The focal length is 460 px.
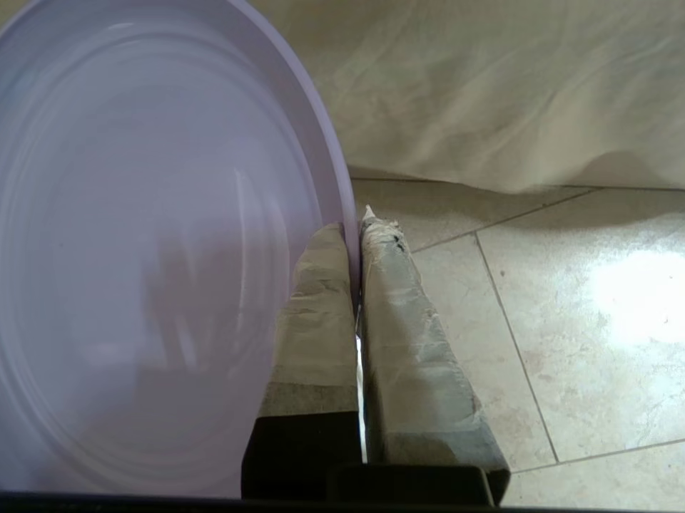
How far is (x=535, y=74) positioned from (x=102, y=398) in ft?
0.819

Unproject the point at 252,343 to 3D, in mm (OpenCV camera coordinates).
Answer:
(-31, 30, 158)

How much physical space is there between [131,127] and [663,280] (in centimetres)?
63.4

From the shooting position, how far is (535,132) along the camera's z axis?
0.965 feet

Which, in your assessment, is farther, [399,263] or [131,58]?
[131,58]

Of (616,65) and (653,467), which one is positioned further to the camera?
(653,467)

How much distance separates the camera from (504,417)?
611mm

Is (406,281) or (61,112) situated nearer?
(406,281)

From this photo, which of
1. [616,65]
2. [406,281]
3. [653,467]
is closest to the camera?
[406,281]

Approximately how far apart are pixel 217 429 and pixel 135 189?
0.310ft

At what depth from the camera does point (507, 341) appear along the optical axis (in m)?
0.622

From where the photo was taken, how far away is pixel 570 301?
608mm

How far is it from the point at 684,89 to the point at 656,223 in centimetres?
42.4

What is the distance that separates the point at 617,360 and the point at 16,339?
0.633 m

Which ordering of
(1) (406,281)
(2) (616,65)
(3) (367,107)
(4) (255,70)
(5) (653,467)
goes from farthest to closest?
(5) (653,467) → (3) (367,107) → (2) (616,65) → (4) (255,70) → (1) (406,281)

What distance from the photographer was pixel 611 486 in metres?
0.573

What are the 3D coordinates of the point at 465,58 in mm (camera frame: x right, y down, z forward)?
(61, -98, 231)

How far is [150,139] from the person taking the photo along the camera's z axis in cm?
16.5

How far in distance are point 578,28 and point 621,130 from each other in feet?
0.304

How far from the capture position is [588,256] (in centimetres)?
60.8

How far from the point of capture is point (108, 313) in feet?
0.584

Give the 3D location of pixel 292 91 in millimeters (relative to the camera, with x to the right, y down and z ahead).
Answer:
(-15, -48, 133)

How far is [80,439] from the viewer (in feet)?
0.585
